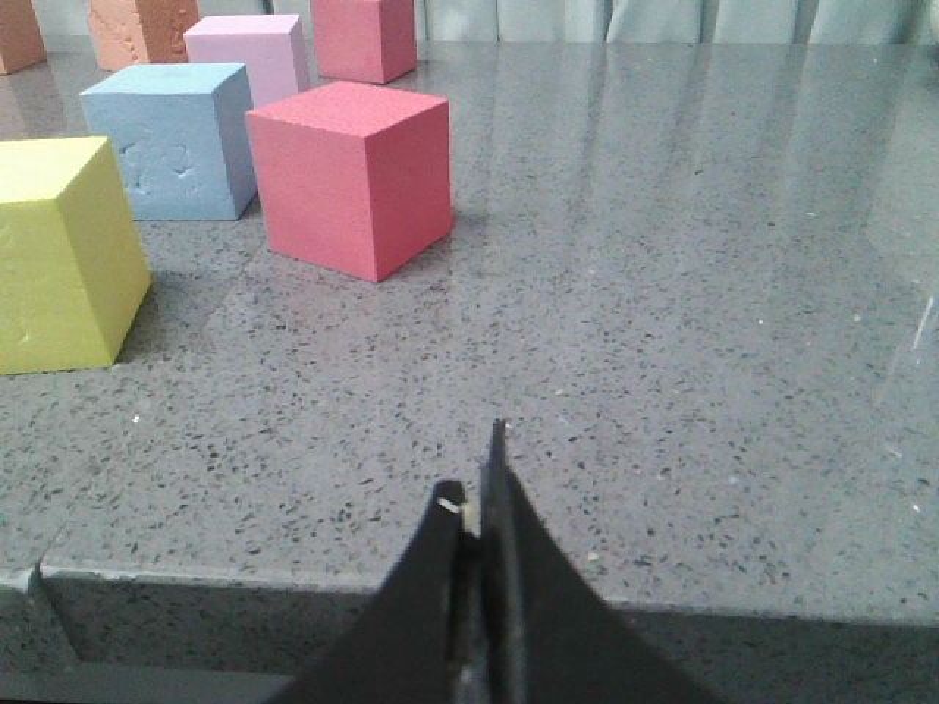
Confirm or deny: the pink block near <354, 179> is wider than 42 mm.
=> yes
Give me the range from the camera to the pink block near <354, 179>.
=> It's roughly 278 mm from the lens.
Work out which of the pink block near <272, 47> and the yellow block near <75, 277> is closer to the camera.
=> The yellow block, it seems.
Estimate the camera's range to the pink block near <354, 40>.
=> Roughly 554 mm.
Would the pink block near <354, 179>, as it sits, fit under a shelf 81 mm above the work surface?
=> yes
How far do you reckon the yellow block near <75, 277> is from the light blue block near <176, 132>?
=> Roughly 124 mm in a straight line.
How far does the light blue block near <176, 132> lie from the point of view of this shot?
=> It's roughly 332 mm from the lens.
